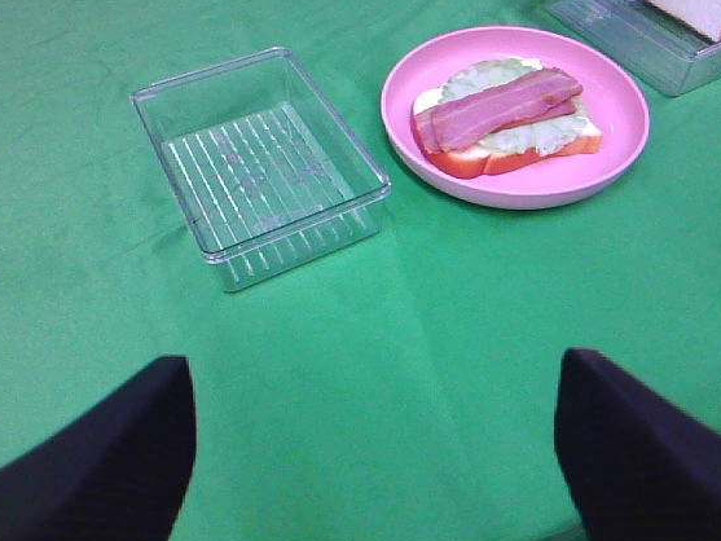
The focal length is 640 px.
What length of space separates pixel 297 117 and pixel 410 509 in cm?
33.4

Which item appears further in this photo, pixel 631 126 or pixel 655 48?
pixel 655 48

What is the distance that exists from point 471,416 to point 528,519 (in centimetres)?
6.2

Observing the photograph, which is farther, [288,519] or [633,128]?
[633,128]

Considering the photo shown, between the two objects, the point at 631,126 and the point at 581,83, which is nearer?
the point at 631,126

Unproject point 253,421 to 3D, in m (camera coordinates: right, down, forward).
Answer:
(-0.063, 0.088, 0.382)

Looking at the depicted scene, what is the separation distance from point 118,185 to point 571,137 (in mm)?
355

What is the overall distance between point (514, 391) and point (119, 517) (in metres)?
0.33

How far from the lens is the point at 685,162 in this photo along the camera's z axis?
1.645 feet

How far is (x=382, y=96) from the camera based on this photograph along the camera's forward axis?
513 millimetres

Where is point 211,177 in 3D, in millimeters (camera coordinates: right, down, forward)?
(-118, -73, 504)

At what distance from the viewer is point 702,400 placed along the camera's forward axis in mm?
382

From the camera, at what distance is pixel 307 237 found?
44.3 cm

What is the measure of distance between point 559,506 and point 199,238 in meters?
0.26

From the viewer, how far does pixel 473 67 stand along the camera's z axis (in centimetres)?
53.8

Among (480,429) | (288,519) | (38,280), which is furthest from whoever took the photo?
(38,280)

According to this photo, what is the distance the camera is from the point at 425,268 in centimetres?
44.5

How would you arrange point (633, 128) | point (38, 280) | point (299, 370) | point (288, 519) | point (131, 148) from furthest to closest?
point (131, 148) > point (633, 128) > point (38, 280) > point (299, 370) > point (288, 519)

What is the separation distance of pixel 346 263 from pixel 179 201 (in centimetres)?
12.1

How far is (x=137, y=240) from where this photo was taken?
46.9 cm

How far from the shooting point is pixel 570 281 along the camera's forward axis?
0.43m

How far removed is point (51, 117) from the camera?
1.825 feet

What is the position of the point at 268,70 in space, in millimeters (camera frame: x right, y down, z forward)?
(-78, -169, 533)
